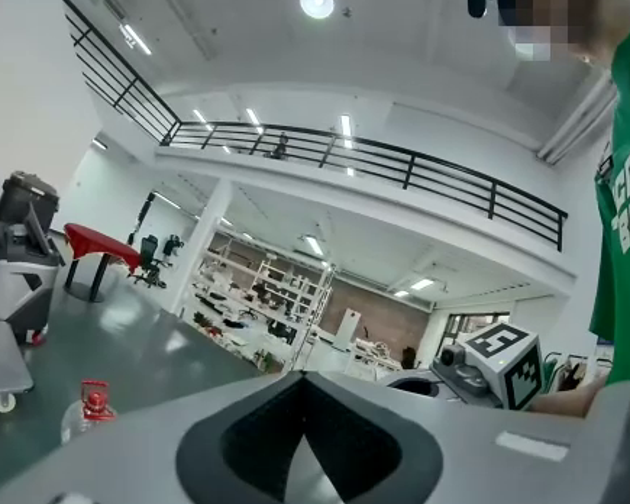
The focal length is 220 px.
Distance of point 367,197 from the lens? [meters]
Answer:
2.9 metres.
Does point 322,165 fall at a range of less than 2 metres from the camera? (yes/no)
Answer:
no
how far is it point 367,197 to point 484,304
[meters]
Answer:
Just about 4.1 metres.
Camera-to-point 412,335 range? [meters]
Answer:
Point 412,335 sits about 6.7 metres away.
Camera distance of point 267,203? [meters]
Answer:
4.7 metres from the camera.
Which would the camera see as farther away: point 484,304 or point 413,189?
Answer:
Point 484,304 is the farther one.
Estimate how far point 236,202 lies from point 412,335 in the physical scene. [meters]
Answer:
It's about 6.7 metres.
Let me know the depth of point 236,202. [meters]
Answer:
Roughly 5.2 metres.
